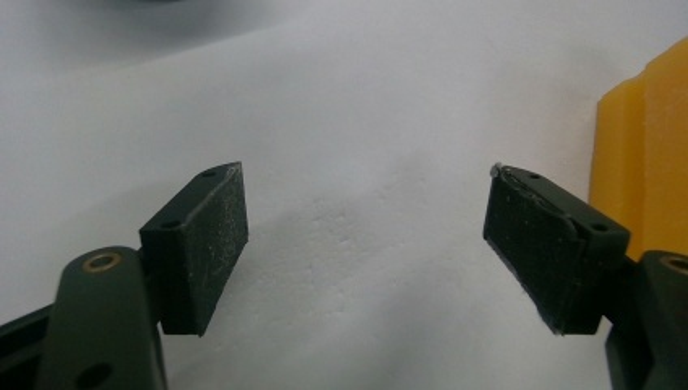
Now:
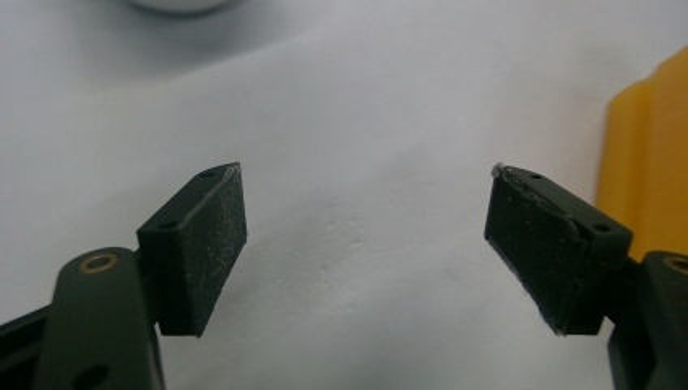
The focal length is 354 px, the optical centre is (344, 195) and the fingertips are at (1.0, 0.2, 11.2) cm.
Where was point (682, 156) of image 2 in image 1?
[681, 151]
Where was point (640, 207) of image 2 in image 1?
[638, 205]
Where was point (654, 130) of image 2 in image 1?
[649, 126]
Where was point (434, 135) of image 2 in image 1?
[426, 130]
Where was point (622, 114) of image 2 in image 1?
[613, 112]
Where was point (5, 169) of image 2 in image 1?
out of view
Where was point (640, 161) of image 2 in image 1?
[635, 158]
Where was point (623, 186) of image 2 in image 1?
[619, 183]
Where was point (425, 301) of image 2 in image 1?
[420, 303]
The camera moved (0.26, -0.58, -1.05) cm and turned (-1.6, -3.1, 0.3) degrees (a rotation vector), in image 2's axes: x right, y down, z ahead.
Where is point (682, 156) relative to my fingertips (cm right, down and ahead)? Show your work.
In image 1: (681, 151)
Lens distortion: small
With the camera's turn undone = (681, 151) rotated by (1.6, 3.1, -0.3) degrees = (721, 136)
Disparity in x = 721 - 682 = 39 px
Pixels from centre = 721 - 344 = 377 px
Depth = (focal length * move right - pixels from centre * move ahead) / disparity = (354 * 0.26 - 377 * (-1.05)) / 39 = (92.04 - (-395.85)) / 39 = 487.89 / 39 = 12.5 cm
Right of the camera ~ 12.1 cm
Down from the camera ~ -1.4 cm
Offset = (right, down, depth) - fingertips = (12.1, -1.4, 12.5) - (1.0, 0.2, 11.2) = (11.1, -1.6, 1.3) cm
Between the fingers? no
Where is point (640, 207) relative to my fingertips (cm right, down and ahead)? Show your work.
In image 1: (638, 205)
Lens distortion: small
With the camera's turn undone = (638, 205) rotated by (1.6, 3.1, -0.3) degrees = (672, 194)
Disparity in x = 672 - 640 = 32 px
Pixels from centre = 672 - 344 = 328 px
Depth = (focal length * move right - pixels from centre * move ahead) / disparity = (354 * 0.26 - 328 * (-1.05)) / 32 = (92.04 - (-344.4)) / 32 = 436.44 / 32 = 13.6 cm
Right of the camera = (x - centre x) * depth / focal length = (640 - 344) * 13.6 / 354 = 11.4 cm
Down from the camera = (y - centre y) * depth / focal length = (207 - 195) * 13.6 / 354 = 0.5 cm
Offset = (right, down, depth) - fingertips = (11.4, 0.5, 13.6) - (1.0, 0.2, 11.2) = (10.4, 0.3, 2.4) cm
Between the fingers? no
